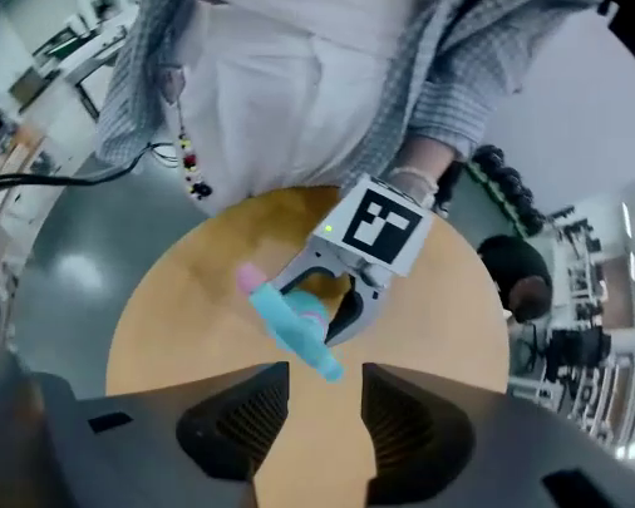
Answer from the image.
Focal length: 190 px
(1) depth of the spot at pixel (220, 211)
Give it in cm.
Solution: Approx. 32.8 centimetres
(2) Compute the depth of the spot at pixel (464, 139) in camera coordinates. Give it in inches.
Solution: Approx. 6.5 inches
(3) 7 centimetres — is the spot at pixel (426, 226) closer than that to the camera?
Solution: No
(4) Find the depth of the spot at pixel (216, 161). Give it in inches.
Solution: Approx. 9.4 inches
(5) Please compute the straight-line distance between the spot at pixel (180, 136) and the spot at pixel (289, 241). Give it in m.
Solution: Approx. 0.228 metres
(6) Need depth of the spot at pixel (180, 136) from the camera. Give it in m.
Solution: Approx. 0.199 metres
